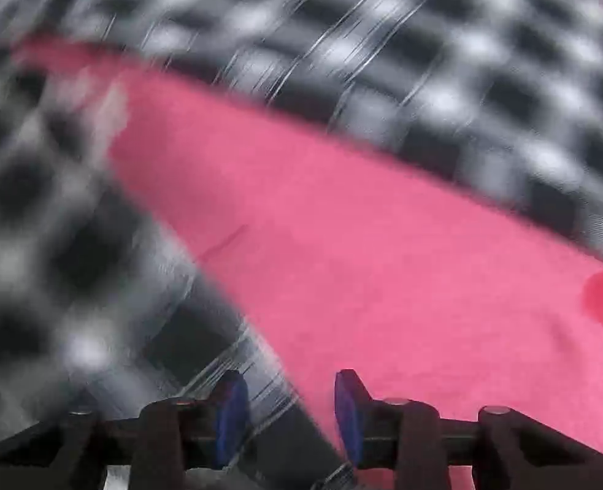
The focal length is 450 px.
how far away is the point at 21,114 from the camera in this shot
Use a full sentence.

The camera sees the point at 21,114 at a depth of 22.1 cm.

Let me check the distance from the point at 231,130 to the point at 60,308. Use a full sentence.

The real-world distance between the point at 231,130 and the point at 60,308 is approximately 11.0 cm.

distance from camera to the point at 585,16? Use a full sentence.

By my estimate, the point at 585,16 is 23.2 cm from the camera.

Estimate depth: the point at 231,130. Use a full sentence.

The distance between the camera and the point at 231,130 comes out to 20.3 cm.

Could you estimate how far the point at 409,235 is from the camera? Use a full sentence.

The point at 409,235 sits 17.8 cm from the camera.

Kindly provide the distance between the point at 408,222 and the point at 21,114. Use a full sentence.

The point at 21,114 lies at a distance from the point at 408,222 of about 22.1 cm.

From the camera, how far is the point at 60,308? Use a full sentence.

The distance between the camera and the point at 60,308 comes out to 17.4 cm.

